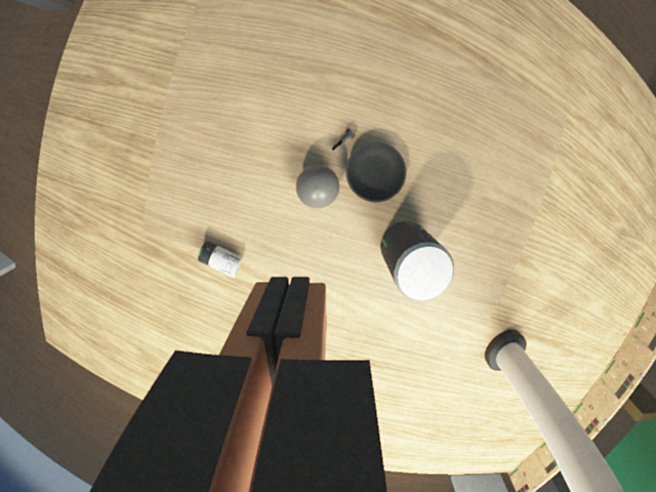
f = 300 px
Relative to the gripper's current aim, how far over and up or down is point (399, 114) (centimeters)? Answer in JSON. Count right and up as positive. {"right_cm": 10.3, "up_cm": 9.8}
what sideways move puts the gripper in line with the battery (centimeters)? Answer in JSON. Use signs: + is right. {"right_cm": -14.8}
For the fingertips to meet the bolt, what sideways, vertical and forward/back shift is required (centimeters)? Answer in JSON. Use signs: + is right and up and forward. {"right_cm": 2.8, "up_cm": 6.1, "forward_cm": 31.2}
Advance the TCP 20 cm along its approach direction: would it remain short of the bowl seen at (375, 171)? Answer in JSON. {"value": true}
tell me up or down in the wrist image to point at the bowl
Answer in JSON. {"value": "up"}
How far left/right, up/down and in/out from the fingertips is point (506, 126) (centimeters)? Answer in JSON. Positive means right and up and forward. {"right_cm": 27.6, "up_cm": 9.9, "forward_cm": 32.8}
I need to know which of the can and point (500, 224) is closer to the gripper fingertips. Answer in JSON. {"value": "can"}
